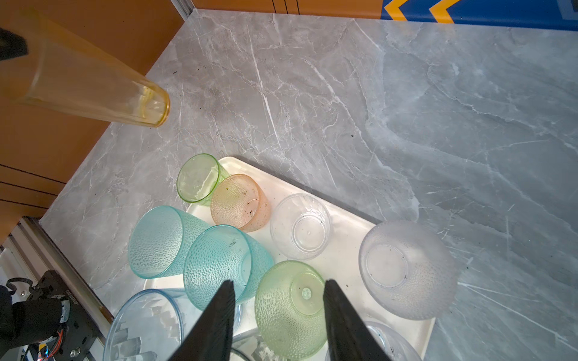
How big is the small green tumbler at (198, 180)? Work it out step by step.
Physical size ≈ 7.4 cm
Opposite edges: (184, 201), (214, 158)
Size in pixels = √((214 - 184)² + (201 - 158)²) = 52 px
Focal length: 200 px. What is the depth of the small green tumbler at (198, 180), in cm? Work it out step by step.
Distance = focal length · physical size / size in pixels = 200 · 7.4 / 52 = 28.5 cm
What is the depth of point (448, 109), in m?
0.319
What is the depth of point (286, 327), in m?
0.189
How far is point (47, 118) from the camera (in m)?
0.495
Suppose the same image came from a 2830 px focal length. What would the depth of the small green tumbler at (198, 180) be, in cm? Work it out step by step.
Distance = focal length · physical size / size in pixels = 2830 · 7.4 / 52 = 402.7 cm
